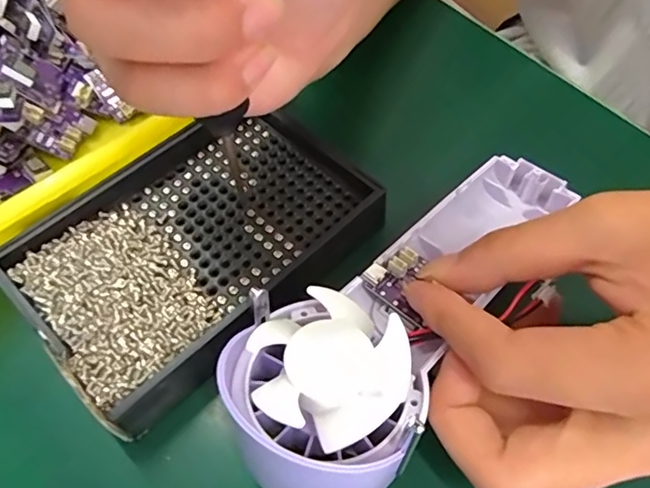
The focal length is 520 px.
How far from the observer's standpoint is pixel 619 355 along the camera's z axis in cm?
12.5

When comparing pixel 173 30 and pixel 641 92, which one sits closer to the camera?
pixel 173 30

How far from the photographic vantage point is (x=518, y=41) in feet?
1.400

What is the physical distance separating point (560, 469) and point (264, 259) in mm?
131

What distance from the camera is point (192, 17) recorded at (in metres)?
0.140

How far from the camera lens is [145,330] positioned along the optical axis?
7.60 inches

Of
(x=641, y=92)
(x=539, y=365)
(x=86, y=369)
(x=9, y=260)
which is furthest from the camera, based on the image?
(x=641, y=92)

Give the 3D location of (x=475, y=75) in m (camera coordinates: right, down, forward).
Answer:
(0.102, -0.111, 0.355)

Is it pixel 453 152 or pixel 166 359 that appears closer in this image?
pixel 166 359

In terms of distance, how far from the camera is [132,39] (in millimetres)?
140

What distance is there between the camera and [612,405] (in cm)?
12.7

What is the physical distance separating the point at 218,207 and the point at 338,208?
0.172ft

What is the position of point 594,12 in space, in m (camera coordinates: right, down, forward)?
(0.149, -0.126, 0.294)

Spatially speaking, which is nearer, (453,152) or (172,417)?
(172,417)

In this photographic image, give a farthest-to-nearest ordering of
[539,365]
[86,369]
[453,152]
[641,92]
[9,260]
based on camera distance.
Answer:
1. [453,152]
2. [641,92]
3. [9,260]
4. [86,369]
5. [539,365]

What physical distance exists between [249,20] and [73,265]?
0.397 ft

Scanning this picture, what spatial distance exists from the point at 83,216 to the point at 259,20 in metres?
0.121

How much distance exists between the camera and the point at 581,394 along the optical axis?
12.9 cm

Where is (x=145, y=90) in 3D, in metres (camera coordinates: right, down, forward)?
(-0.052, -0.044, 0.158)

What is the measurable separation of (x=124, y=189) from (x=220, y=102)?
93mm

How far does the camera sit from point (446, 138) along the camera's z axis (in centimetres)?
36.4

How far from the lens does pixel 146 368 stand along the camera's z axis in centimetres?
18.4

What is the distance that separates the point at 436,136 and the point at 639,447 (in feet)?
0.877
